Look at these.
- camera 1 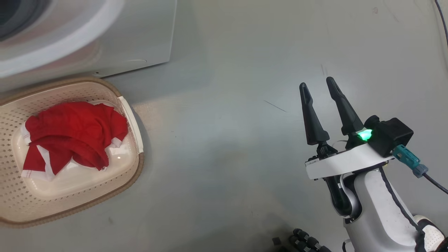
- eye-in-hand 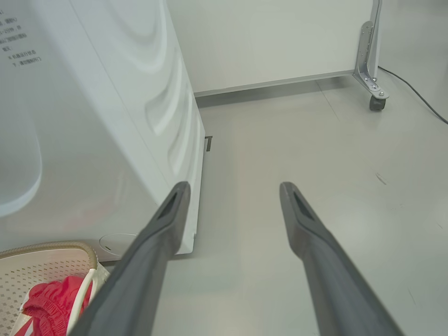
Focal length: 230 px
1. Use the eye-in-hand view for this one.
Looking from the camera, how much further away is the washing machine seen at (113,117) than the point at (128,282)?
0.200 m
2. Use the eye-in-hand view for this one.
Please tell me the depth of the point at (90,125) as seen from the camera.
0.245 m
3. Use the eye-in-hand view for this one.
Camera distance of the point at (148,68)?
0.389 m
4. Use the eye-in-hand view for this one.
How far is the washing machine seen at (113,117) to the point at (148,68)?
0.167 m
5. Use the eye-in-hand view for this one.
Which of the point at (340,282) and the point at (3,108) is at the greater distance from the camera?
the point at (3,108)
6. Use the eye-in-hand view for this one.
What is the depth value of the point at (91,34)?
0.241 m
